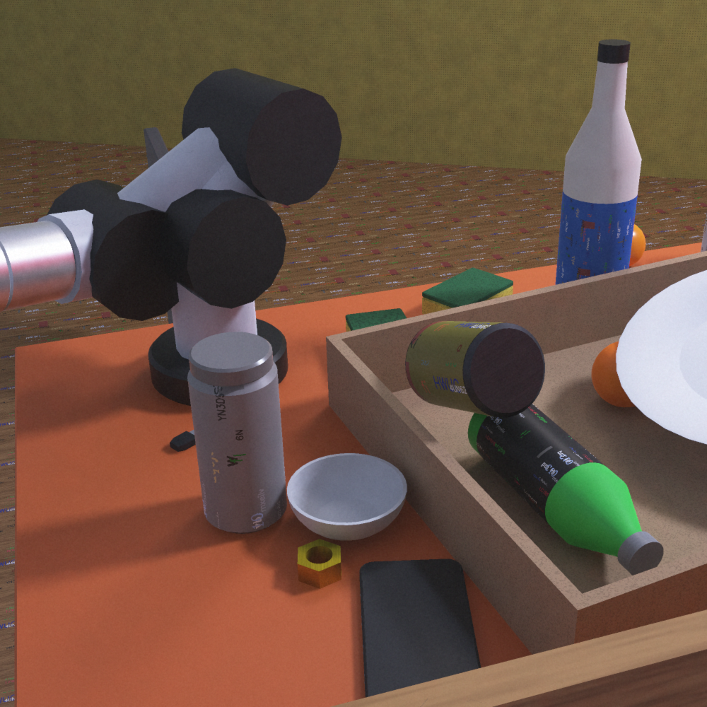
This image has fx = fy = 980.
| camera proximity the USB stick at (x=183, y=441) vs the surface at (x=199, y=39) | the USB stick at (x=183, y=441) |
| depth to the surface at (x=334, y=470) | 82.1 cm |
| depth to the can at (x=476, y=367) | 75.1 cm |
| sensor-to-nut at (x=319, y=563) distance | 72.5 cm |
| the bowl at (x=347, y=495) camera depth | 81.7 cm |
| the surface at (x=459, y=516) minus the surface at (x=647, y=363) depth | -15.8 cm |
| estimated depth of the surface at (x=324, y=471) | 81.8 cm |
